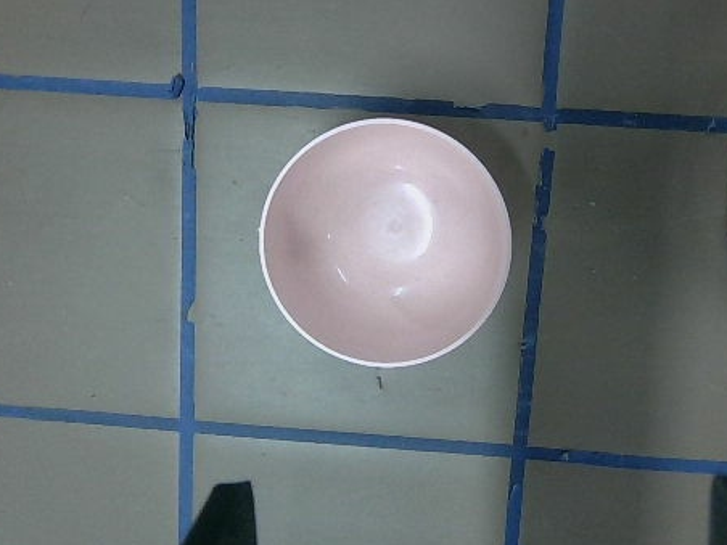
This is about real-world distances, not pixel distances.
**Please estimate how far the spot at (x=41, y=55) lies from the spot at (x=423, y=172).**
26.9cm

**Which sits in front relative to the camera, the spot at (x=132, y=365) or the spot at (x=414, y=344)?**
the spot at (x=414, y=344)

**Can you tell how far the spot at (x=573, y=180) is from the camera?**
48.2cm

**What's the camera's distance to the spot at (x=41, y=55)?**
50.9cm

